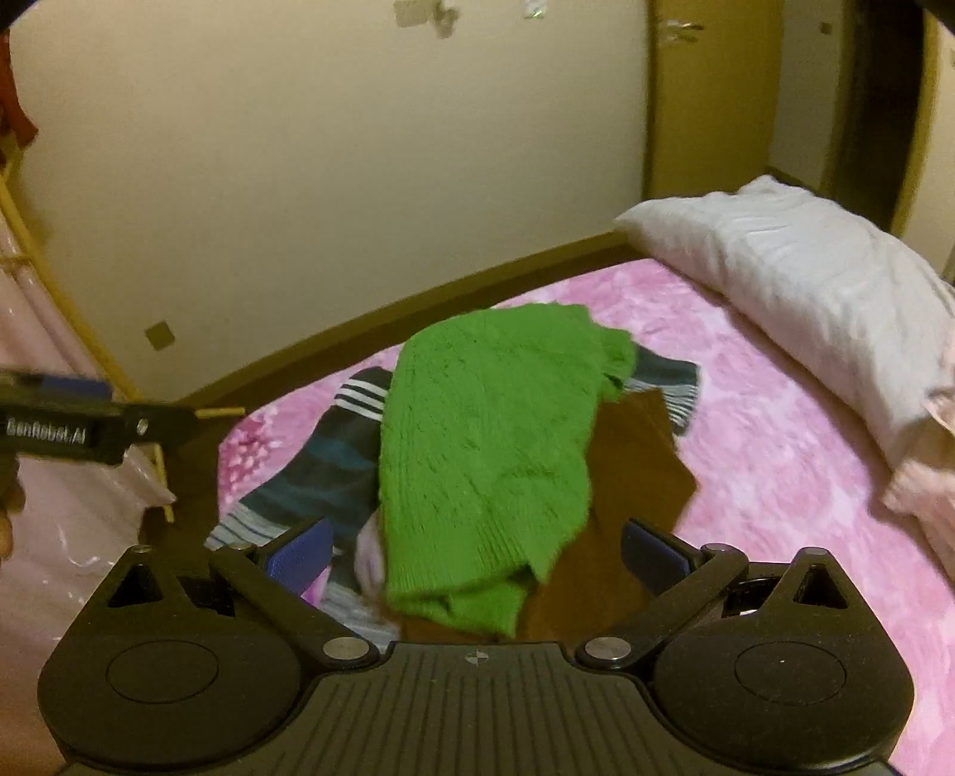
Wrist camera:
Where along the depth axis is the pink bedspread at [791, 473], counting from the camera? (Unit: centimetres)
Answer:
Approx. 49.6 cm.
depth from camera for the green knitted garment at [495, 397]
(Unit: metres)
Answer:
Approx. 0.419 m.
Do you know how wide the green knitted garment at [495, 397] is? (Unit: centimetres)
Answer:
Approx. 19.7 cm.
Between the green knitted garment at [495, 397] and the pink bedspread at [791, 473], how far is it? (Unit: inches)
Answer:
Approx. 16.8 in.
